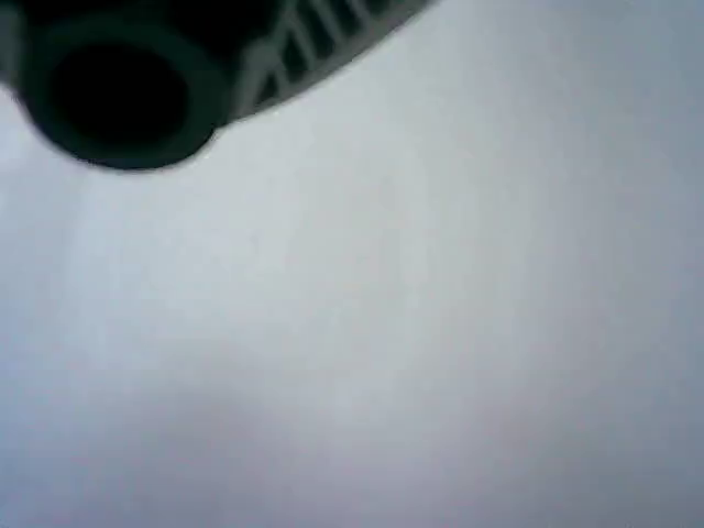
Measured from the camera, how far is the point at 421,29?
159 millimetres

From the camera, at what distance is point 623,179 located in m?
0.178

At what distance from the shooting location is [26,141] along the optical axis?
179 mm

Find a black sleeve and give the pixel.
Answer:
[111,99]

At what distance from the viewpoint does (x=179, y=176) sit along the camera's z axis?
183 mm
